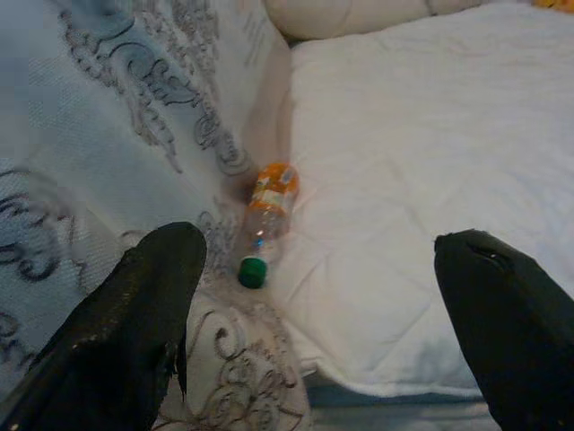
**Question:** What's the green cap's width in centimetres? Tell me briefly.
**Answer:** Somewhere near 2.8 centimetres.

